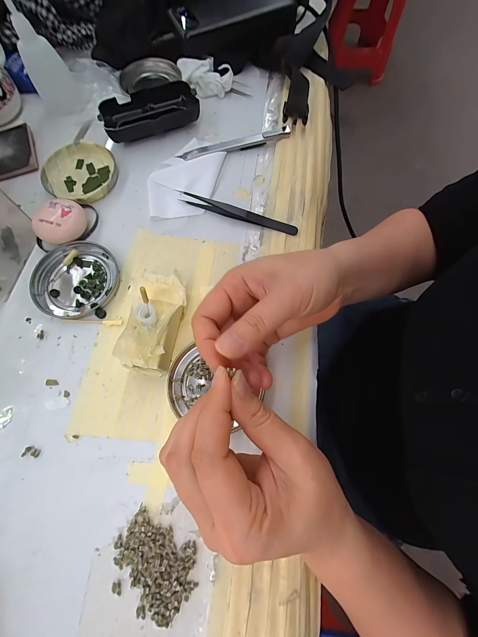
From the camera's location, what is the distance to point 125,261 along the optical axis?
0.27 meters

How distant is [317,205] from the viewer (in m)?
0.29

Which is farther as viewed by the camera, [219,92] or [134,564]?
[219,92]

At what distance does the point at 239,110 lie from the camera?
1.071ft

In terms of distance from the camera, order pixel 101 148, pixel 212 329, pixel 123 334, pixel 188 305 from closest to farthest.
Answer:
pixel 212 329
pixel 123 334
pixel 188 305
pixel 101 148

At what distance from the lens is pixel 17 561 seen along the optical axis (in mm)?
192

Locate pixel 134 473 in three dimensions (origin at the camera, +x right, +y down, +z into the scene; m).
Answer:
(-0.082, 0.123, 0.207)

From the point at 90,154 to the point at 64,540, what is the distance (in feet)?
1.22

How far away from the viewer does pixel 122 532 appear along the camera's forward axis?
0.20m

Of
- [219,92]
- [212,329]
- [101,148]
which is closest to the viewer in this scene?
[212,329]

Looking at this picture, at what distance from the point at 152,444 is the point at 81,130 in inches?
14.71

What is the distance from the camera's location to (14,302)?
249 mm

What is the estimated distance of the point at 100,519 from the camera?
0.20 meters

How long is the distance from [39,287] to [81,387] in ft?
0.36

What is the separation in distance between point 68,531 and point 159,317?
0.17 meters

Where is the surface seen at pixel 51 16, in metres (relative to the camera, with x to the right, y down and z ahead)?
(-0.226, -0.365, 0.317)

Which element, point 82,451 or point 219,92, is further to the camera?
point 219,92

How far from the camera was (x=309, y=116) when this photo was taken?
1.041ft

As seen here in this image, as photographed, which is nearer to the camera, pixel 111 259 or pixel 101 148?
pixel 111 259

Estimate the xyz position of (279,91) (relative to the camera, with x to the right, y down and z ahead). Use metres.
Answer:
(0.052, -0.295, 0.341)

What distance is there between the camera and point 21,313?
0.25 meters

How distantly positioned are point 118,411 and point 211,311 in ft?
0.41

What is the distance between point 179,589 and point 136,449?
9.7cm
